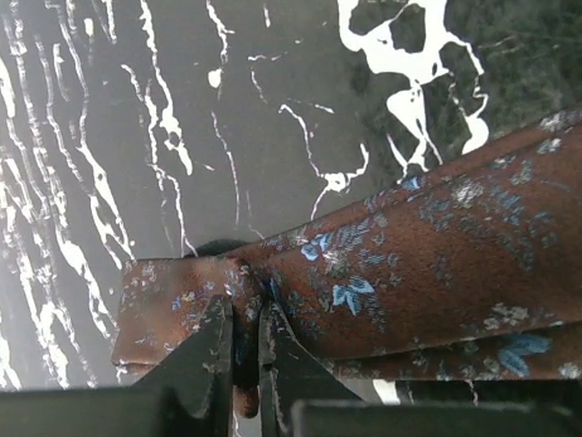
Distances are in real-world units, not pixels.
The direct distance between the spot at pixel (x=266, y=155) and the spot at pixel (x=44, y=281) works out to 9.0 inches.
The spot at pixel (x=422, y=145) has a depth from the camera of 4.5 inches.
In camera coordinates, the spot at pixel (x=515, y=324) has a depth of 3.6 inches.
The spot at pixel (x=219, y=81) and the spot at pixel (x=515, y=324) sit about 4.4 inches from each other.
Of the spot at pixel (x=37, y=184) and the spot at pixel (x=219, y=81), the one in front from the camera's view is the spot at pixel (x=219, y=81).
